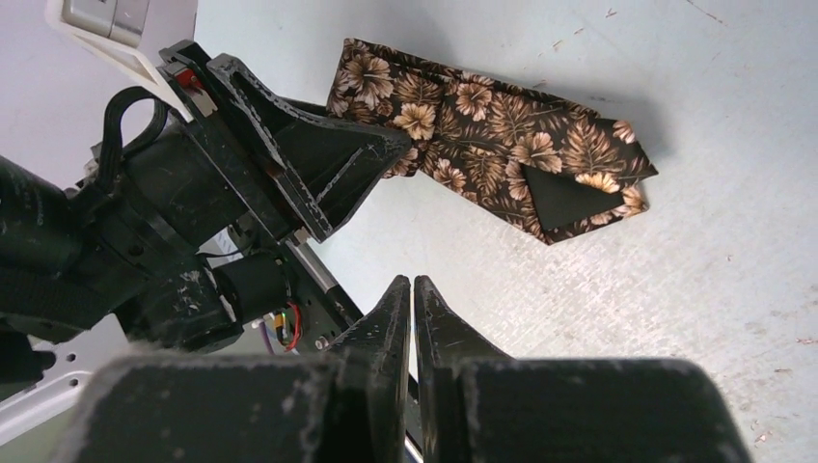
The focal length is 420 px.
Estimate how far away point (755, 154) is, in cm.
17.1
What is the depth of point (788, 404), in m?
0.188
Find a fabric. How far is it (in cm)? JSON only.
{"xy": [509, 142], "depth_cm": 22.5}
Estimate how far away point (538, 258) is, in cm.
24.9
